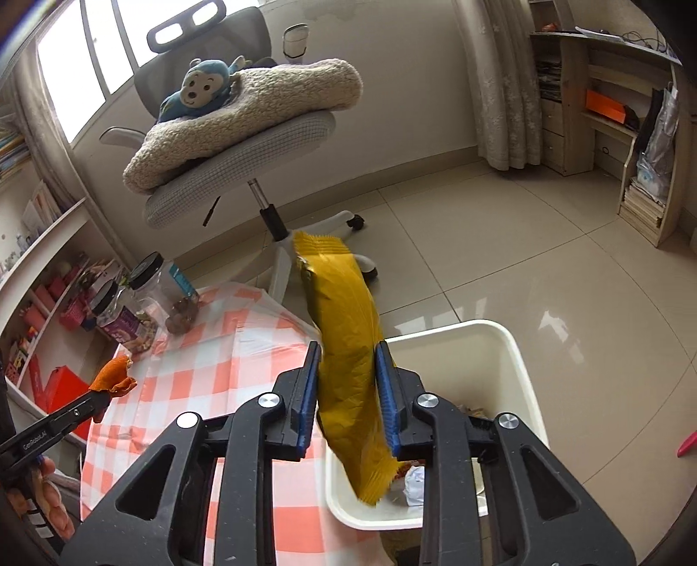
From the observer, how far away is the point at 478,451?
0.06 metres

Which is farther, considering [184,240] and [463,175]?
[184,240]

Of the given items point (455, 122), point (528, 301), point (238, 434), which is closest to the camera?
point (238, 434)

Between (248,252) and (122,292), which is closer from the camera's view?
(122,292)

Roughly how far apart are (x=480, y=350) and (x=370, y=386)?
10.43 inches

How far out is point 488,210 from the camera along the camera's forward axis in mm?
885

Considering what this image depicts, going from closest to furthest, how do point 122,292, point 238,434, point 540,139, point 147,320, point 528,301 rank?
point 238,434 → point 122,292 → point 147,320 → point 528,301 → point 540,139

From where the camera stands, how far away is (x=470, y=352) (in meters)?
0.32

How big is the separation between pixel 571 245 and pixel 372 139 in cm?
94.6

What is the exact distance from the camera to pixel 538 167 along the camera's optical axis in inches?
39.64

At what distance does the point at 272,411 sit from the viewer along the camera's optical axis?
0.07 m

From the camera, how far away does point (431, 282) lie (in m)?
0.73

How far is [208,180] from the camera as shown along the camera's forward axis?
0.42 m

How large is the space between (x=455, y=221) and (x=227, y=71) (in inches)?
33.29

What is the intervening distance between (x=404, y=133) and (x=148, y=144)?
3.536ft

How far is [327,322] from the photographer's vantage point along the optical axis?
10.5cm

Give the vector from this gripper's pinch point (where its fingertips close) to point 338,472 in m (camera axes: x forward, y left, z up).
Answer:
(0.103, 0.012, -0.161)

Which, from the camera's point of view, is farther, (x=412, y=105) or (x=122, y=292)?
(x=412, y=105)

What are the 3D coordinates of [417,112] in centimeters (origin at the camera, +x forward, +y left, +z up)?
(104.1, -32.6, 81.0)

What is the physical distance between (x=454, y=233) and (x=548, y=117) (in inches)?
32.09

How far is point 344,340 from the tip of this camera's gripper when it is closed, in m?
0.03

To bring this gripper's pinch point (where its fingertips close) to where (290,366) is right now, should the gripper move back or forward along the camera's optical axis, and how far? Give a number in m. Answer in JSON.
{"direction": "forward", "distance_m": 0.219}

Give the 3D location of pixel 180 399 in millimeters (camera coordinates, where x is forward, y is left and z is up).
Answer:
(356, 281, -192)

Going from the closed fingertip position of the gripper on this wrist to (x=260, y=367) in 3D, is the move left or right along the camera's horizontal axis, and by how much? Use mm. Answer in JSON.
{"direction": "left", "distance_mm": 127}

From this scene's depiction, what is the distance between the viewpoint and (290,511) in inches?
7.97

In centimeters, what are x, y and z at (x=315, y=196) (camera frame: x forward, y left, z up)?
(125.1, 15.9, 42.9)

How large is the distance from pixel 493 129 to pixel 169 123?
114.8 centimetres
